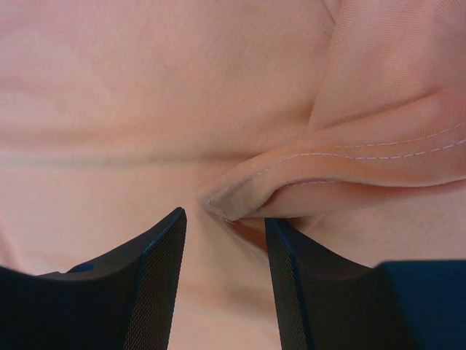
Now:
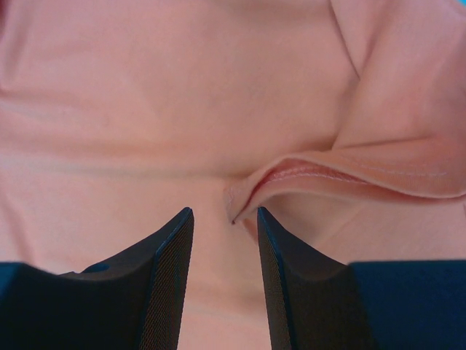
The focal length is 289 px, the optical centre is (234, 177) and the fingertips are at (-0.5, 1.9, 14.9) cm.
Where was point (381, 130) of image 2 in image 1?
[371, 96]
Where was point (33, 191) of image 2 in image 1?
[1, 187]
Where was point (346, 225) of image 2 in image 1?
[335, 210]
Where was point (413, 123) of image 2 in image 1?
[410, 77]
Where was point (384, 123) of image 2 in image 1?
[373, 84]
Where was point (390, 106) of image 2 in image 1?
[377, 57]
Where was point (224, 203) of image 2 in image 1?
[197, 192]
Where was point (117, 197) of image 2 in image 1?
[84, 189]
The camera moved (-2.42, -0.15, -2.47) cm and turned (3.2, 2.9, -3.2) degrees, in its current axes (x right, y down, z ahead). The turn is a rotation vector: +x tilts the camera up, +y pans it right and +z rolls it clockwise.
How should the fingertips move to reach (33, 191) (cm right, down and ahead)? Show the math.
Match in image 1: (1, 187)
Lens distortion: small
Without the rotation = (1, 187) rotated by (-3.2, -2.9, 3.2) degrees = (-25, 190)
Shift in x = -25 - 33 = -58 px
Pixels from centre = -25 - 234 = -259 px
Depth = (focal length * move right - pixels from centre * move ahead) / shift = (289 * (-2.42) - (-259) * (-2.47)) / (-58) = (-699.38 - 639.73) / (-58) = -1339.11 / (-58) = 23.1 cm
Right of the camera ~ -16.3 cm
Down from the camera ~ 1.2 cm
Offset = (right, down, depth) - fingertips = (-16.3, 1.2, 23.1) - (-0.5, 1.9, 14.9) = (-15.8, -0.7, 8.2) cm
Would the fingertips close on that exact spot? no
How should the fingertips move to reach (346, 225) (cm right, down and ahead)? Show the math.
Match in image 1: (335, 210)
Lens distortion: small
Without the rotation = (335, 210) rotated by (-3.2, -2.9, 3.2) degrees = (317, 231)
Shift in x = 317 - 346 = -29 px
Pixels from centre = 317 - 234 = 83 px
Depth = (focal length * move right - pixels from centre * move ahead) / shift = (289 * (-2.42) - 83 * (-2.47)) / (-29) = (-699.38 - (-205.01)) / (-29) = -494.37 / (-29) = 17.0 cm
Right of the camera = (x - centre x) * depth / focal length = (346 - 234) * 17.0 / 289 = 6.6 cm
Down from the camera = (y - centre y) * depth / focal length = (225 - 177) * 17.0 / 289 = 2.8 cm
Offset = (right, down, depth) - fingertips = (6.6, 2.8, 17.0) - (-0.5, 1.9, 14.9) = (7.1, 0.9, 2.1) cm
Would the fingertips close on that exact spot? no
